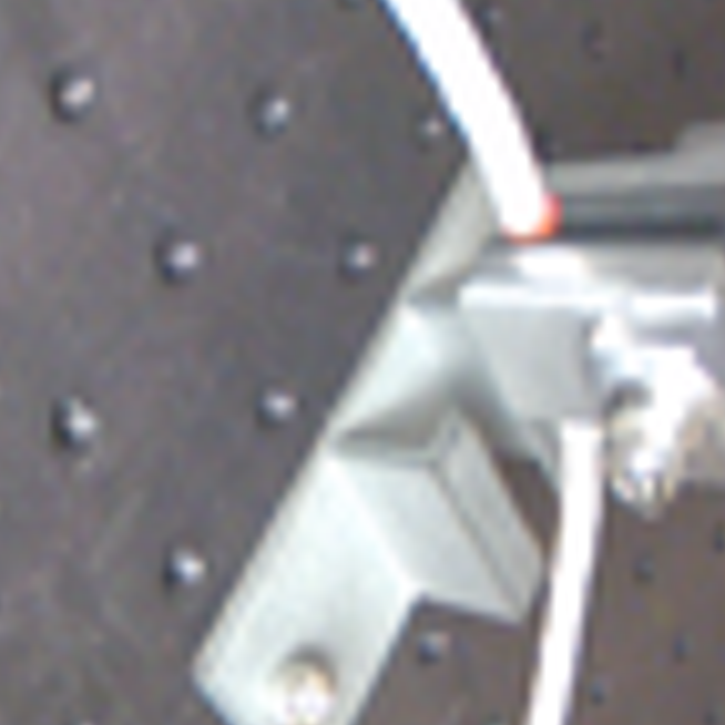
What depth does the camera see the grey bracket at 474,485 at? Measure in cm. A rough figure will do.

16 cm

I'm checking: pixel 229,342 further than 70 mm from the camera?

Yes

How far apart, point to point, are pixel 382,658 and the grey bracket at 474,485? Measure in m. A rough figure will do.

0.04 m

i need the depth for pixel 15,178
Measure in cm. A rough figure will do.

14 cm

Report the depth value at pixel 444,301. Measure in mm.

177 mm

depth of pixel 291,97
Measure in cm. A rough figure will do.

17 cm

